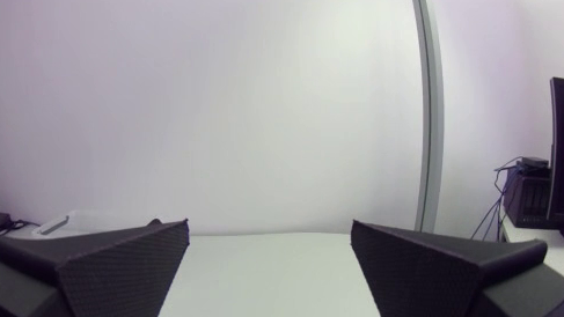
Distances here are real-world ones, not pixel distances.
Quick check: how far is point (156,211) from point (471,227)?
57.3 in.
Tell me if point (409,120) is beyond 22 in from the camera. True or false?
True.
Is the distance from the camera to point (156,211) smaller than the distance from the camera to point (471,227)? True or false?
True.
Is it point (376,110) or point (170,296) that's farther from the camera?
Point (376,110).
Guess how far point (60,53) is from the lens.
26.4 in.
In this picture, how far from the camera is point (101,304)?
1.8 in.
How distant is point (409,120) from point (101,304)?
40.2 in.
